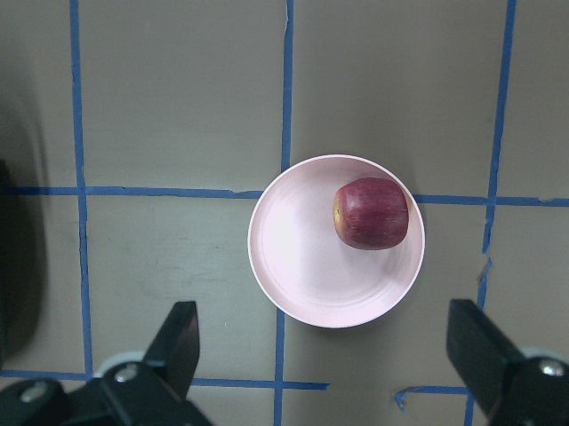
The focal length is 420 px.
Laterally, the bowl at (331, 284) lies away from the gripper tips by 2.8 cm right.
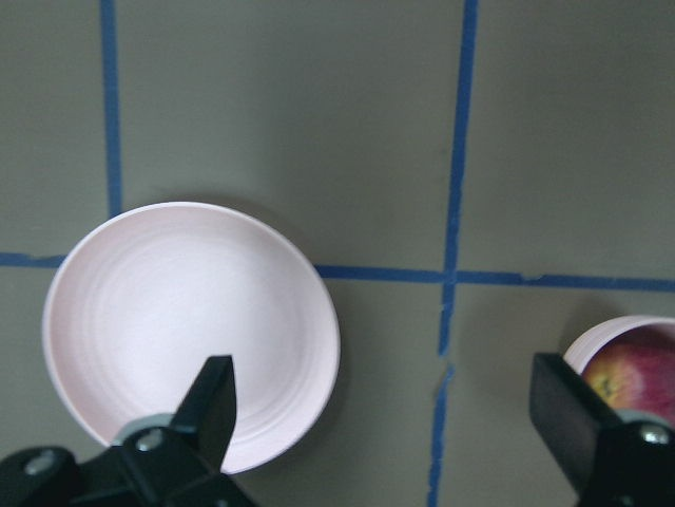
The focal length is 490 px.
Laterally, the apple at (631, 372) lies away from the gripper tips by 17.7 cm right.
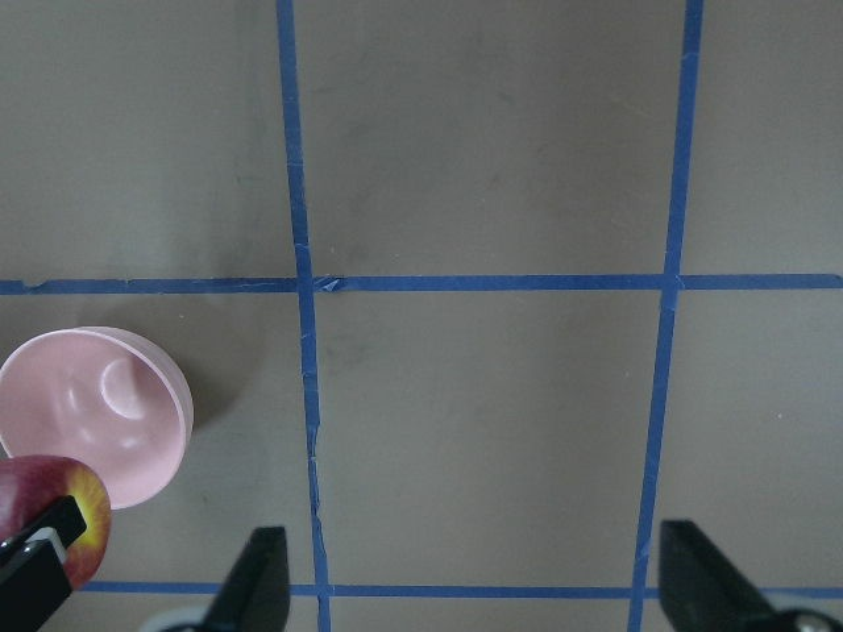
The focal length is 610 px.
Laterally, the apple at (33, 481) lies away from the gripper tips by 20.4 cm left.
